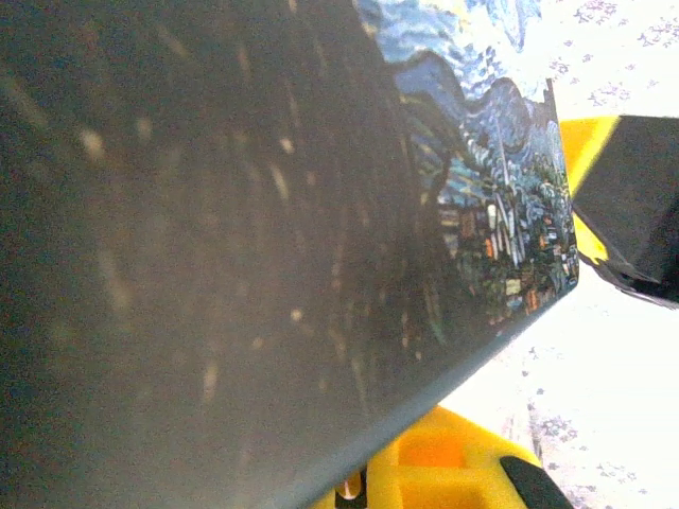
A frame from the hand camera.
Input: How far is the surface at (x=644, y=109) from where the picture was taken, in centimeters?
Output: 54.1 centimeters
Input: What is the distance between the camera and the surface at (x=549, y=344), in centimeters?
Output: 61.6 centimeters
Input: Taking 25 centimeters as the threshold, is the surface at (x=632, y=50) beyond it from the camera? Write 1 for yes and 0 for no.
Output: 1
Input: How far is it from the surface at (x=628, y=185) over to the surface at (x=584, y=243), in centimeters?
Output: 2.7 centimeters
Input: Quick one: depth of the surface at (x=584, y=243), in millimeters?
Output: 166 millimeters
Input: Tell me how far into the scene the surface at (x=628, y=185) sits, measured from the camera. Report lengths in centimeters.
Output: 15.0 centimeters
